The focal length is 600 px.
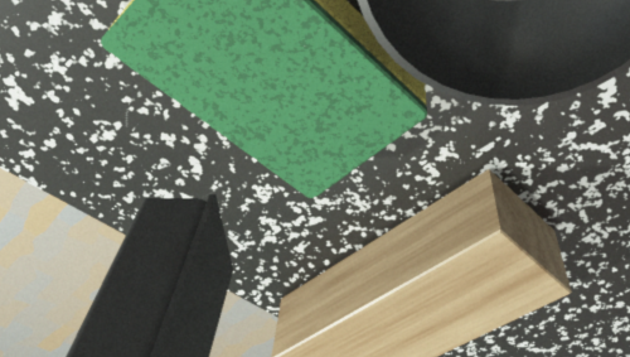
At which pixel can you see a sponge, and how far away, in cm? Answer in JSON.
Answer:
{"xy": [266, 52], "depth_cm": 22.9}

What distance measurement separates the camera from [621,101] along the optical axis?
260mm

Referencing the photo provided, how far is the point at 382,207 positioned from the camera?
0.318m

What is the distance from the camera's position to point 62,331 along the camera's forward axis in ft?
5.814

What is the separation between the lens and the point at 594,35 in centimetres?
21.8

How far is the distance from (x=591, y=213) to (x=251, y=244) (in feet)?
0.615

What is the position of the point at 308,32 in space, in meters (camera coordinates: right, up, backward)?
(-0.002, 0.054, -0.221)

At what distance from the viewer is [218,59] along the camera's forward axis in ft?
0.766

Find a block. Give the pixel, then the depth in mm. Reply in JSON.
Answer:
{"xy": [421, 289], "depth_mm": 293}

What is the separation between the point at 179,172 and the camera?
0.315m

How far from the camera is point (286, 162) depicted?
26.5cm

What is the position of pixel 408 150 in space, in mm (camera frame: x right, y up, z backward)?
(46, 14, -291)

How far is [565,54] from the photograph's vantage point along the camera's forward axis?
8.79 inches
